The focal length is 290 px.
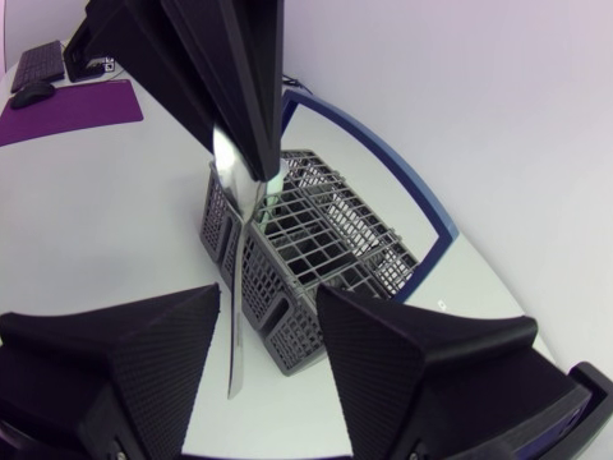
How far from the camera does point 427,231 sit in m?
0.587

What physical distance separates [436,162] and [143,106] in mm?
712

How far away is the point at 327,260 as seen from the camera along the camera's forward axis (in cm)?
25.1

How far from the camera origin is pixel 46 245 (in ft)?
0.821

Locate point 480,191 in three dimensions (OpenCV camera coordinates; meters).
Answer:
(0.424, -0.087, 0.606)

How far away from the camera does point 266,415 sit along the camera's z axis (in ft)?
0.806

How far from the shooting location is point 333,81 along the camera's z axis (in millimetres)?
833

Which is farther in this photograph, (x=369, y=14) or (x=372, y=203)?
(x=369, y=14)

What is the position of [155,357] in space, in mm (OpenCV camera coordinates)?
(-39, 35, 65)

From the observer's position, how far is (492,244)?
0.611 m

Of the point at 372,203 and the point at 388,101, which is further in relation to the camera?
the point at 388,101

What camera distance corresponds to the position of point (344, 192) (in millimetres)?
340

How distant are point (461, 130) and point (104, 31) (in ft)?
2.362

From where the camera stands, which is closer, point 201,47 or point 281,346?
point 201,47

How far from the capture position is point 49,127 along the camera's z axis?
37.0 centimetres

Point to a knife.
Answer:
[236, 256]

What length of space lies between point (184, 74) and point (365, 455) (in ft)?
0.443

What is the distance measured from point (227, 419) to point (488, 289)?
56.8cm
